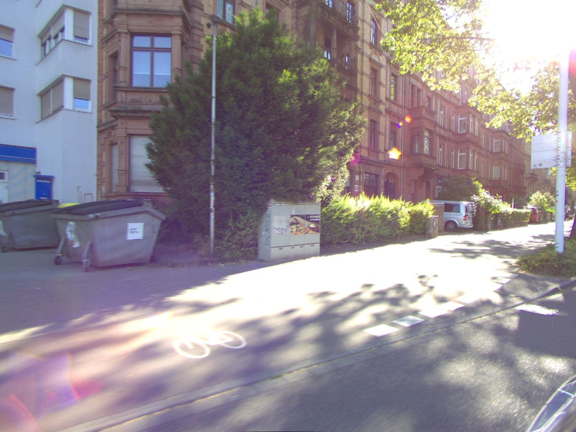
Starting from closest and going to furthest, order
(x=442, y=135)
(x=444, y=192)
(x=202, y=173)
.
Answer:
1. (x=202, y=173)
2. (x=444, y=192)
3. (x=442, y=135)

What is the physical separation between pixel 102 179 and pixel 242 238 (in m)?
9.98

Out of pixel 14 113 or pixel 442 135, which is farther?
pixel 442 135

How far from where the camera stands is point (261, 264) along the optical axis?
8.45 meters

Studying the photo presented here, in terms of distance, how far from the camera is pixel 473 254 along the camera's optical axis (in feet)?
36.8

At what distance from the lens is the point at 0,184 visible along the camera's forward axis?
55.8 ft

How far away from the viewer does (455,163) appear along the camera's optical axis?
126ft

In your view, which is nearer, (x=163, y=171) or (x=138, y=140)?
(x=163, y=171)

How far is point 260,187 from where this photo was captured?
8762 millimetres

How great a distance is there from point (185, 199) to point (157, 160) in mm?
1212

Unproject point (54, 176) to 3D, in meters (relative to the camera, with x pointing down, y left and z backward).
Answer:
(-1.70, 10.53, -15.89)

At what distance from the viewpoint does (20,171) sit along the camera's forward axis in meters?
17.6

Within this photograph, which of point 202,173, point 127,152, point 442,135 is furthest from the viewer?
point 442,135

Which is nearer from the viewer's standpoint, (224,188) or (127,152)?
(224,188)

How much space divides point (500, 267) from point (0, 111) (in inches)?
854

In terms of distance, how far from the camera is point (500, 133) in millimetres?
49673

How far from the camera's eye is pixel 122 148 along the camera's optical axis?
13.0 m

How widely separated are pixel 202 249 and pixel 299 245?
256 cm

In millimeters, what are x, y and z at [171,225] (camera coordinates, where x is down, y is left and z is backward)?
(275, 3596, -10962)

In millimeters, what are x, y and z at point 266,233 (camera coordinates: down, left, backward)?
(431, 536, -9065)

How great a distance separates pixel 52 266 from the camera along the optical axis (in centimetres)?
739

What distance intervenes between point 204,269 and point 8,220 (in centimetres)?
649

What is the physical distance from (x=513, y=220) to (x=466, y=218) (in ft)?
38.9
